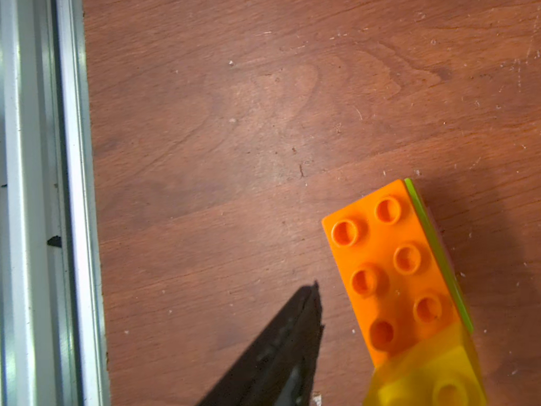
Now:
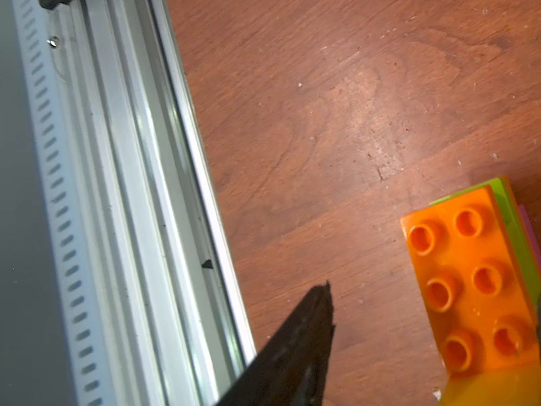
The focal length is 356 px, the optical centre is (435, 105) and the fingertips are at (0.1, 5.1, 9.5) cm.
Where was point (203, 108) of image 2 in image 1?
[99, 60]
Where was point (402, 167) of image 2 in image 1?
[326, 167]
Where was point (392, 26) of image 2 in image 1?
[344, 31]
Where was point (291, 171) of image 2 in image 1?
[199, 150]
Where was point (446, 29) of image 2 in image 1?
[395, 48]
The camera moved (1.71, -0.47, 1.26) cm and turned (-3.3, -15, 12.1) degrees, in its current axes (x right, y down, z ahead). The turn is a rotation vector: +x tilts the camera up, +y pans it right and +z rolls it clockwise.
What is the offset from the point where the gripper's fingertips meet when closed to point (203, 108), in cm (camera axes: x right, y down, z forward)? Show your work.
Same point in image 1: (99, 60)
Lens distortion: small
With the camera's turn undone = (99, 60) rotated by (3.3, 15, -12.1) degrees = (238, 99)
Disparity in x = 238 - 203 = 35 px
Pixels from centre = 238 - 435 = -197 px
Depth = (focal length * move right - pixels from centre * move ahead) / disparity = (356 * 1.71 - (-197) * 1.26) / 35 = (608.76 - (-248.22)) / 35 = 856.98 / 35 = 24.5 cm
Right of the camera = (x - centre x) * depth / focal length = (203 - 435) * 24.5 / 356 = -16.0 cm
Down from the camera = (y - centre y) * depth / focal length = (108 - 105) * 24.5 / 356 = 0.2 cm
From the fingertips = (right, down, depth) - fingertips = (-16.0, 0.2, 24.5) - (0.1, 5.1, 9.5) = (-16.1, -4.9, 15.0) cm
Would the fingertips close on that exact spot? no
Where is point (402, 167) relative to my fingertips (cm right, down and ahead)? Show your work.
Same point in image 1: (326, 167)
Lens distortion: small
With the camera's turn undone = (326, 167) rotated by (3.3, 15, -12.1) degrees = (435, 155)
Disparity in x = 435 - 402 = 33 px
Pixels from centre = 435 - 435 = 0 px
Depth = (focal length * move right - pixels from centre * move ahead) / disparity = (356 * 1.71 - 0 * 1.26) / 33 = (608.76 - 0) / 33 = 608.76 / 33 = 18.4 cm
Right of the camera ≈ -1.7 cm
Down from the camera ≈ 3.0 cm
From the fingertips = (right, down, depth) - fingertips = (-1.7, 3.0, 18.4) - (0.1, 5.1, 9.5) = (-1.8, -2.1, 8.9) cm
Would the fingertips close on that exact spot? no
